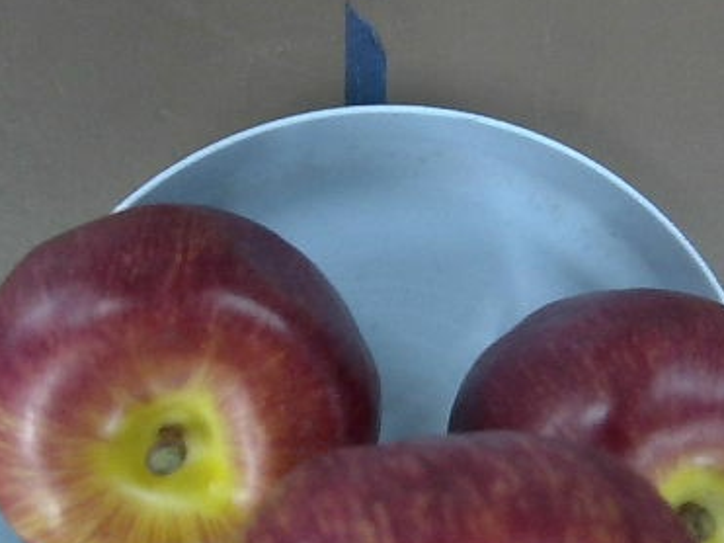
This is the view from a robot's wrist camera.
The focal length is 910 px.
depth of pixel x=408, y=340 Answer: About 22.2 centimetres.
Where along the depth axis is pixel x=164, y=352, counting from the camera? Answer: About 15.2 centimetres.
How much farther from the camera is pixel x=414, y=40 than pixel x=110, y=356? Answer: About 6.5 centimetres.
